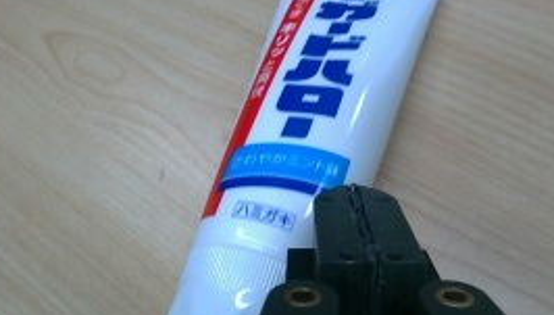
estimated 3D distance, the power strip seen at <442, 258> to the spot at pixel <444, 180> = not in frame
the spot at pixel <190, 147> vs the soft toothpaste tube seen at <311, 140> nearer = the soft toothpaste tube seen at <311, 140>
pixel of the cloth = cloth not found
